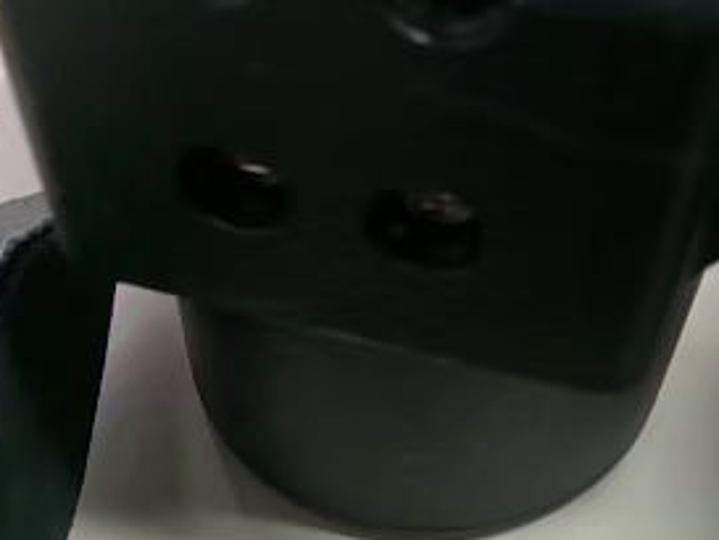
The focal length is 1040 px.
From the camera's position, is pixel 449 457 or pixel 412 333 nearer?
pixel 412 333

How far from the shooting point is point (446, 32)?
4.7 cm

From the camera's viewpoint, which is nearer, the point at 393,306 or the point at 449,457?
the point at 393,306

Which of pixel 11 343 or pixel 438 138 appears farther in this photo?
pixel 11 343

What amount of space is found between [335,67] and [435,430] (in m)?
0.04

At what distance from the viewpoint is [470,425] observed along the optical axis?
77 mm

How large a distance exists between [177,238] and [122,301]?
0.164 feet

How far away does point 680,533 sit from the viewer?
9.1 cm

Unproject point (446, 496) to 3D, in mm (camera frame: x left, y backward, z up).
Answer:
(-7, -86, -17)

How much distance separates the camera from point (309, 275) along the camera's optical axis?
58mm

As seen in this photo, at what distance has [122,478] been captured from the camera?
0.10 m

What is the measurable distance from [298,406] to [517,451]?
1.7cm

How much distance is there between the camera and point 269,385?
80mm

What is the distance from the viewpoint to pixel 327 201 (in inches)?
2.10

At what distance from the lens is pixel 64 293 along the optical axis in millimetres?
82

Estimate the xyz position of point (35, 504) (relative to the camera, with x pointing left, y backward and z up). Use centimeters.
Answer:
(2.3, -7.9, -1.6)

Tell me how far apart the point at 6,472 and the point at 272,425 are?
0.02m

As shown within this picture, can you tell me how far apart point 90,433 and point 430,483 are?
0.096 feet

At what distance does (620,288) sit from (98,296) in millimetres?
51

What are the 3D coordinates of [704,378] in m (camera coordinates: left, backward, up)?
(-0.033, -0.101, -0.010)

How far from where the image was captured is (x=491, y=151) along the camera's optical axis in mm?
50
